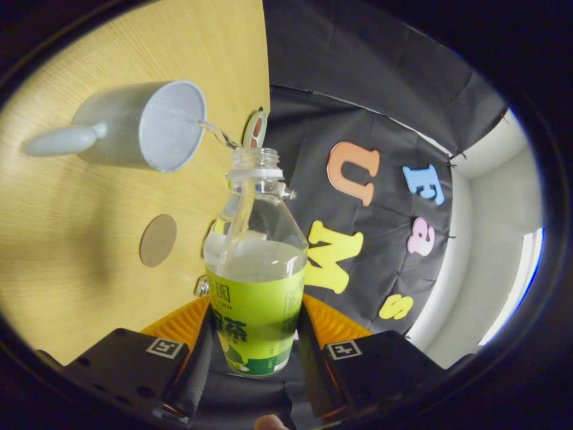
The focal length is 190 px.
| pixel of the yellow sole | not in this picture |
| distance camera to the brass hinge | not in view |
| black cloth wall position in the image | (379, 120) |
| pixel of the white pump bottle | white pump bottle not visible |
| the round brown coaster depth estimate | 31.8 cm |
